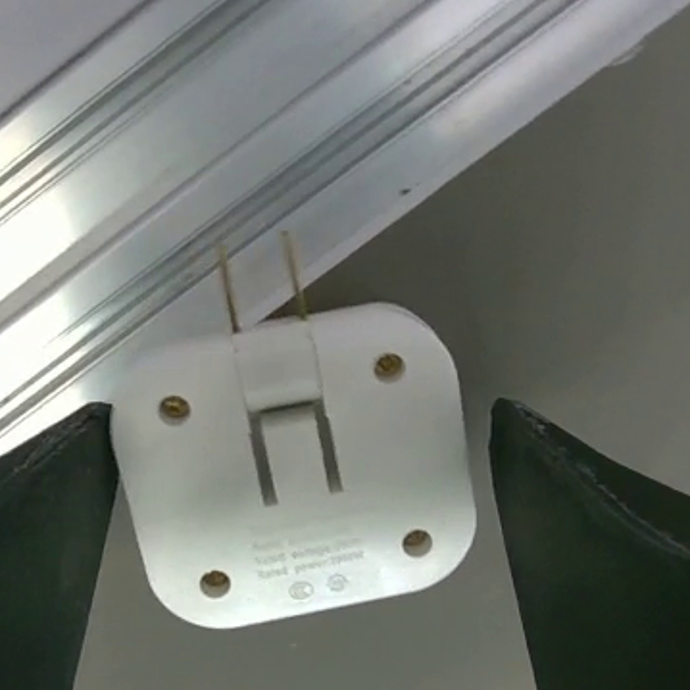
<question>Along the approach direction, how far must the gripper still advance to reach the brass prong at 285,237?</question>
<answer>about 1.1 inches</answer>
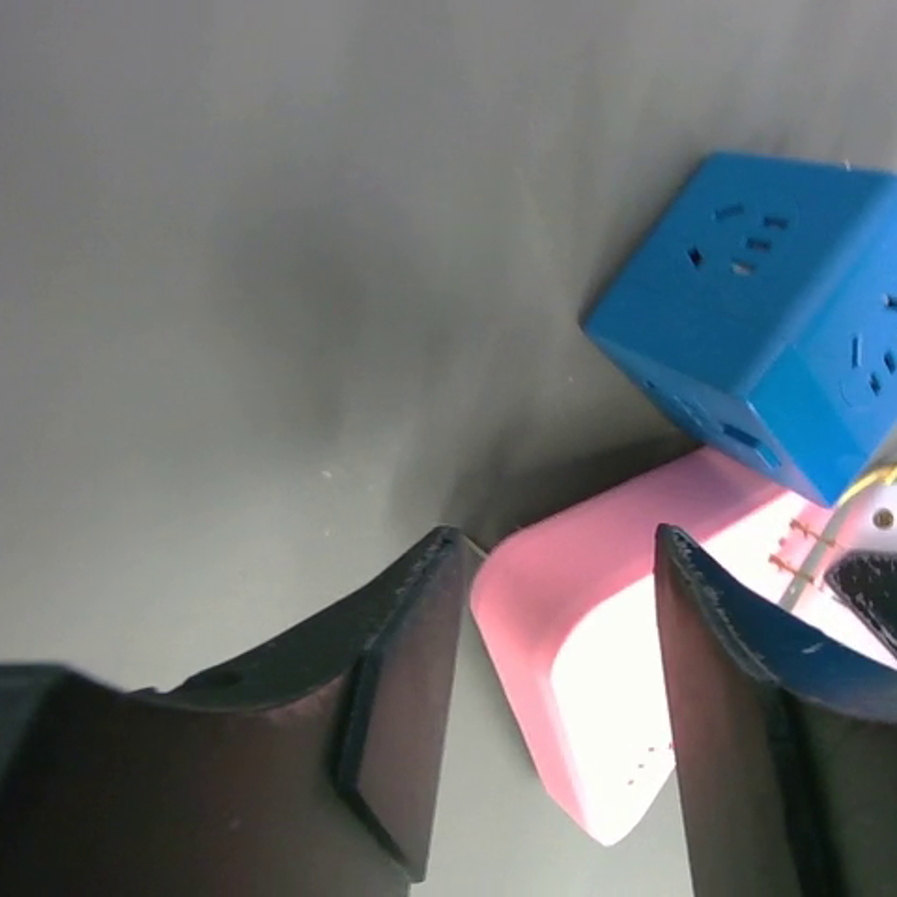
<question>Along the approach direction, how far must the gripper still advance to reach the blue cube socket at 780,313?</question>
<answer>about 1.4 inches</answer>
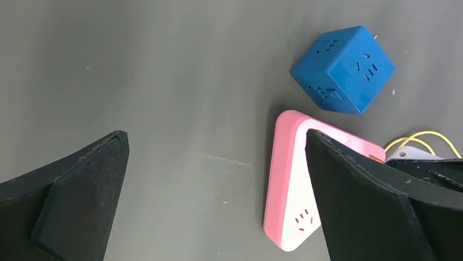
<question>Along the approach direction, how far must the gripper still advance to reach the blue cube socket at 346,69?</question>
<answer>about 4.5 inches</answer>
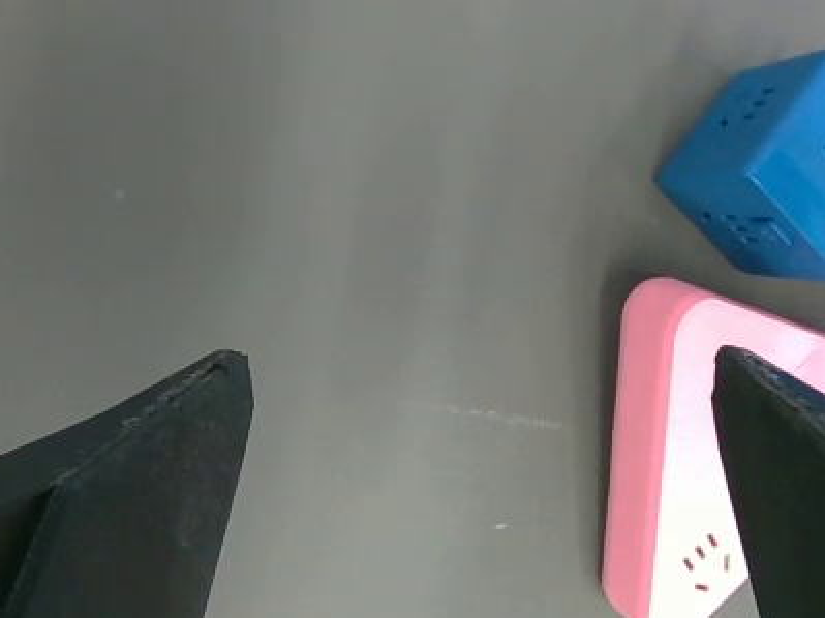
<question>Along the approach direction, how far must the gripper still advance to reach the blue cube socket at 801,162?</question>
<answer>about 4.7 inches</answer>
